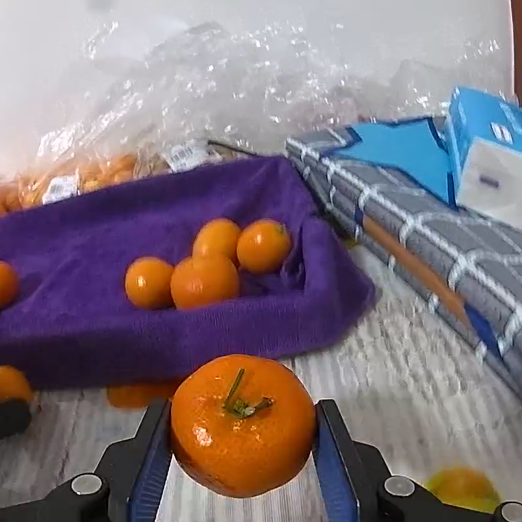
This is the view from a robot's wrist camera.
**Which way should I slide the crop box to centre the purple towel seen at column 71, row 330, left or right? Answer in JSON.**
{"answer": "left"}

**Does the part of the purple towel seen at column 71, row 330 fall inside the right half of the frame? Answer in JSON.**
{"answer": "no"}

